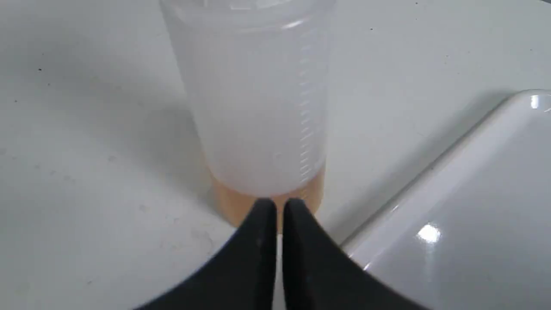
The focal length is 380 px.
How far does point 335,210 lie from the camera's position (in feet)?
0.82

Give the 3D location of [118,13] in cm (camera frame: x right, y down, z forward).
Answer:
(-16.2, -13.7, 39.9)

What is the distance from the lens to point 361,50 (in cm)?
36.3

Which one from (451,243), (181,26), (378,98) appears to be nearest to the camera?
(181,26)

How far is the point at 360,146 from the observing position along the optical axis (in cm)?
28.6

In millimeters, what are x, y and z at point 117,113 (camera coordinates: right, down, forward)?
(-125, -26, 304)

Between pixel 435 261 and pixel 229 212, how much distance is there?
0.410ft

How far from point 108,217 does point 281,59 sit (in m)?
0.17

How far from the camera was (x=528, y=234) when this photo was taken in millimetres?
239

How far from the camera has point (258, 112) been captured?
0.508ft

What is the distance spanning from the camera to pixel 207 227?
241 millimetres

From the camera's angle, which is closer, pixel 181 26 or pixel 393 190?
pixel 181 26

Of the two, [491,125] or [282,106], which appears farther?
[491,125]

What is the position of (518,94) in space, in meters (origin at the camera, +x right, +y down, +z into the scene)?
(0.196, -0.042, 0.314)

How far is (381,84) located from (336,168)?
10.3cm

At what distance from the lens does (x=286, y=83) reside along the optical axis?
14.9 cm

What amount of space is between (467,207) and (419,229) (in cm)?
3.8

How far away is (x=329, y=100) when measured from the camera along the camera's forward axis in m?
0.32

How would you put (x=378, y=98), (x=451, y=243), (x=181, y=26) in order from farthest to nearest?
1. (x=378, y=98)
2. (x=451, y=243)
3. (x=181, y=26)

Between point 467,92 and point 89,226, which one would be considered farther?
point 467,92

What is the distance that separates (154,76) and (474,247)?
27.5 cm

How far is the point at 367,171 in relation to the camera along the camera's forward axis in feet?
0.89

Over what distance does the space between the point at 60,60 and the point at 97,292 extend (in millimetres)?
226
